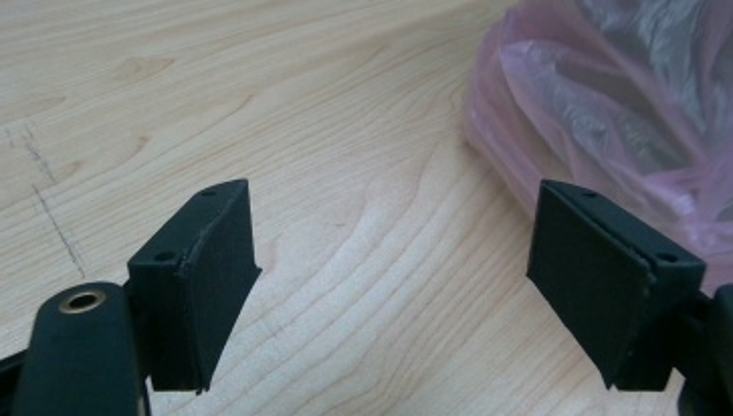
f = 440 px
Is the point at <693, 25> more in the foreground than the point at <316, 41>? Answer yes or no. Answer: Yes.
Quick sanity check: the point at <170, 316> more than 10 centimeters out from the camera? Answer yes or no. Answer: No.
How much distance separates the camera from the point at <530, 271> in centimeters? Answer: 11.3 centimeters.
how far away is the point at <388, 354> from the camera in this shot
Answer in centimeters. Answer: 16.2 centimeters.
Can you see whether the point at <281, 247> or the point at <663, 378> is farther from the camera? Answer: The point at <281, 247>.
Compute the norm of the vector from the point at <693, 25> to the point at <281, 247>. Answer in centimeters. Answer: 17.6 centimeters.
